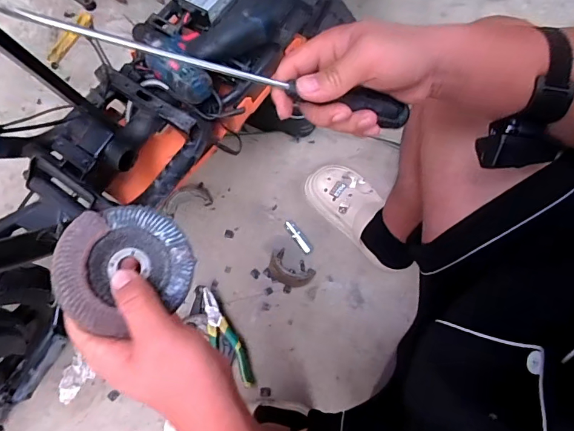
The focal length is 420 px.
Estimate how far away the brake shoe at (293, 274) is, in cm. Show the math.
Opposite edges: (271, 255), (311, 280)
Physical size across the view ≈ 9.8 cm
Apparent size = √((311 − 271)² + (280 − 255)²) = 47 px
Distance = focal length × physical size / apparent size = 420 × 9.8 / 47 = 87.6 cm
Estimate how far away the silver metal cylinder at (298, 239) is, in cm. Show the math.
Opposite edges: (285, 220), (311, 253)
Physical size across the view ≈ 8.7 cm
Apparent size = √((311 − 285)² + (253 − 220)²) = 42 px
Distance = focal length × physical size / apparent size = 420 × 8.7 / 42 = 87.0 cm
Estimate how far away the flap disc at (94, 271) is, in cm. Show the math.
Opposite edges: (50, 271), (194, 271)
Physical size across the view ≈ 10.3 cm
Apparent size = 194 − 50 = 144 px
Distance = focal length × physical size / apparent size = 420 × 10.3 / 144 = 30.0 cm
